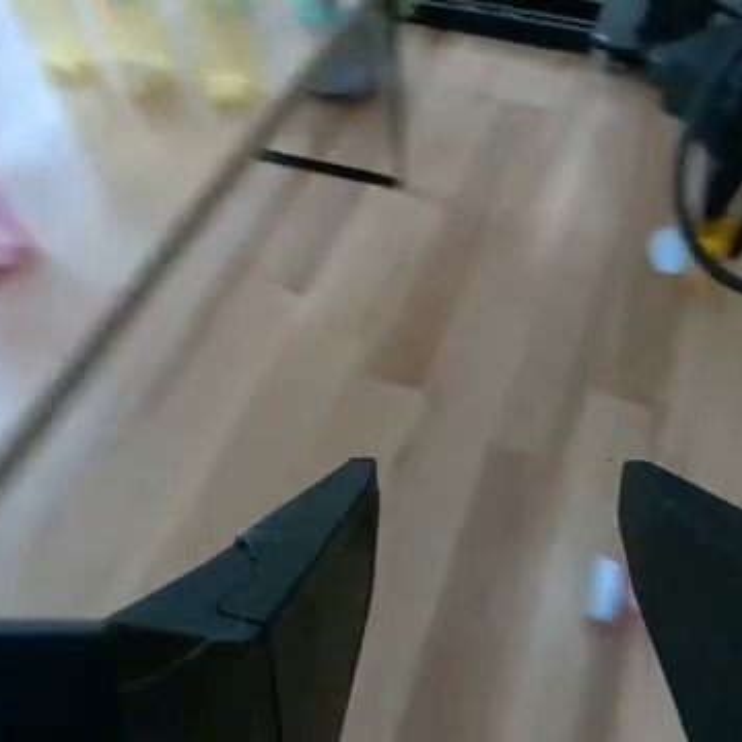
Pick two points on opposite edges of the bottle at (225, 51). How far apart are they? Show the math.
Physical size: about 2.4 cm
Edges: (196, 55), (257, 48)
Apparent size = sqrt((257 - 196)^2 + (55 - 48)^2) = 61 px
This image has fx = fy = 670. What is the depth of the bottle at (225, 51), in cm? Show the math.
Distance = focal length * physical size / apparent size = 670 * 2.4 / 61 = 26.4 cm
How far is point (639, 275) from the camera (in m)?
0.426
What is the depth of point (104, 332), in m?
0.211
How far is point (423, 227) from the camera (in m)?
0.448
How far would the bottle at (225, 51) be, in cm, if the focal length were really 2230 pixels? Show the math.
Distance = focal length * physical size / apparent size = 2230 * 2.4 / 61 = 87.7 cm
